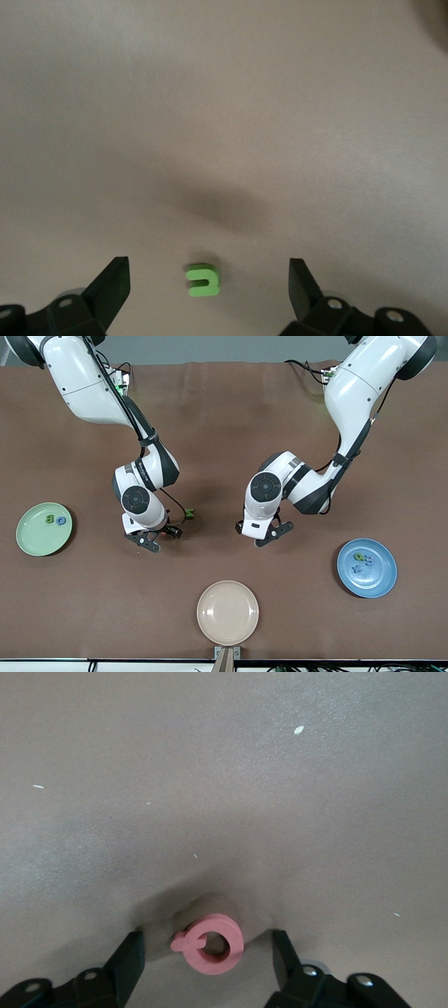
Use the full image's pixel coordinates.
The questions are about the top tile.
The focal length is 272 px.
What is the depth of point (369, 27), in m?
0.18
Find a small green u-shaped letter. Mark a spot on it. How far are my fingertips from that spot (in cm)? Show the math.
Where the fingertips would meet: pixel (208, 273), depth ≈ 16.4 cm
Small green u-shaped letter: pixel (201, 280), depth ≈ 21.4 cm
Ahead = object depth - fingertip depth = 21.4 - 16.4 = 5.0 cm
Right of the fingertips ≈ -0.9 cm
Down from the fingertips ≈ 2.4 cm
Total distance = √(ahead² + right² + down²) = √(5.0² + (-0.9)² + 2.4²) = 5.6 cm
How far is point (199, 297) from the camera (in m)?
0.22
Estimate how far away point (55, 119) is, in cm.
19.9
